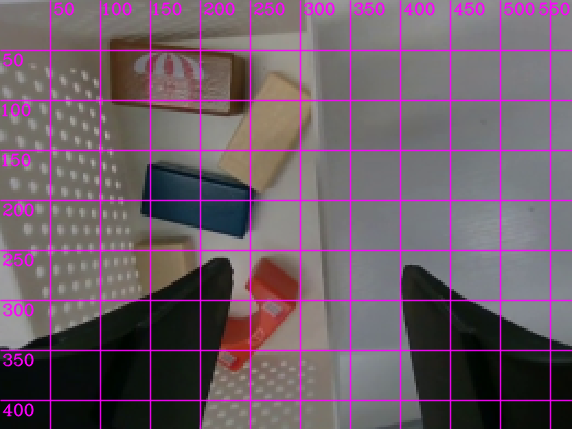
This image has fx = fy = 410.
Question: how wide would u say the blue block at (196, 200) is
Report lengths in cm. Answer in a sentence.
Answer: The estimated width of the blue block at (196, 200) is 3.3 centimeters.

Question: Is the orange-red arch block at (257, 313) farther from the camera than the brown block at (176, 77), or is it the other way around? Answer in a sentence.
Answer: Ranking the orange-red arch block at (257, 313) and the brown block at (176, 77) by depth, the farther comes out as the orange-red arch block.

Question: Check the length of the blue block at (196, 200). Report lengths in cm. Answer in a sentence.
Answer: The longest side of the blue block at (196, 200) is approximately 6.2 centimeters.

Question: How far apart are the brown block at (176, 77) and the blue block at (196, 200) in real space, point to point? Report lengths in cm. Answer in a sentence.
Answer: The distance from the brown block at (176, 77) to the blue block at (196, 200) is 6.7 centimeters.

